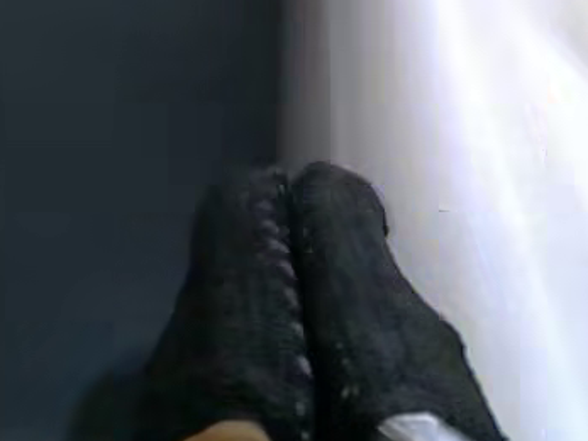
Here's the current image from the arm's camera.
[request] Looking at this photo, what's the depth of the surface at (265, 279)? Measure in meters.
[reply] Approximately 0.066m.
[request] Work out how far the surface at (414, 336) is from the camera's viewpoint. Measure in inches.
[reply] 2.5in.
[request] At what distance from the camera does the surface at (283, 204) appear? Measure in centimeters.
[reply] 7.8cm.
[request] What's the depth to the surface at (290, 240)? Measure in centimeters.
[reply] I'd say 7.4cm.
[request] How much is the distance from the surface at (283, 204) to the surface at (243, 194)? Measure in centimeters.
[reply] 0.5cm
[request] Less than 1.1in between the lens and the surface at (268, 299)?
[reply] No.
